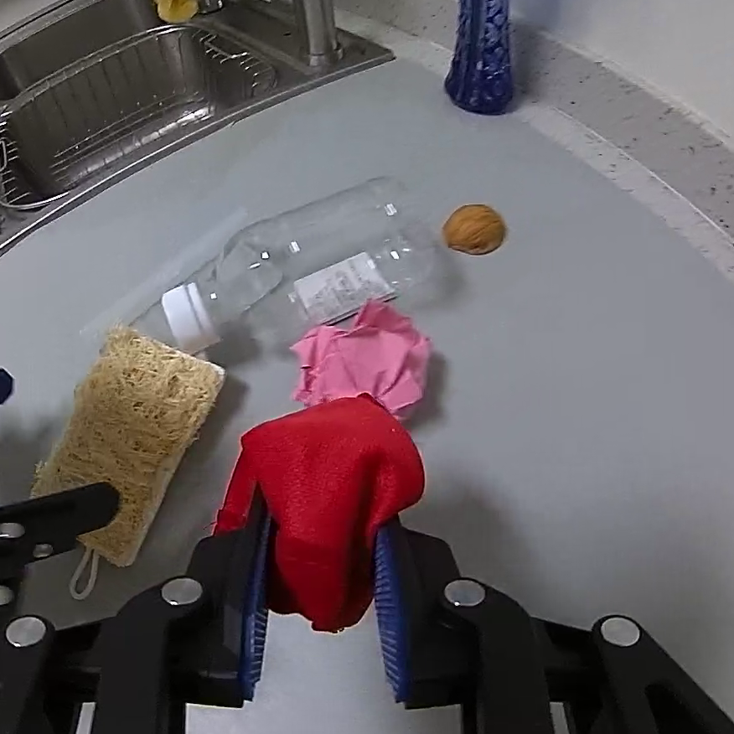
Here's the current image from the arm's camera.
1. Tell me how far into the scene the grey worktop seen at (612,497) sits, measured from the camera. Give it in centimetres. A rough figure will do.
20 centimetres
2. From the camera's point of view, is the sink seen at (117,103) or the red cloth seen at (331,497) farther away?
The sink
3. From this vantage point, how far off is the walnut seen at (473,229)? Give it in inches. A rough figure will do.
11 inches
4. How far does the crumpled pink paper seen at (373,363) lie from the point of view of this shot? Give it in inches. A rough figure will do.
8 inches
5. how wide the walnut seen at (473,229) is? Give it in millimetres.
32 millimetres
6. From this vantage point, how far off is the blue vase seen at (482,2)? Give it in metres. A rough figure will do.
0.27 metres
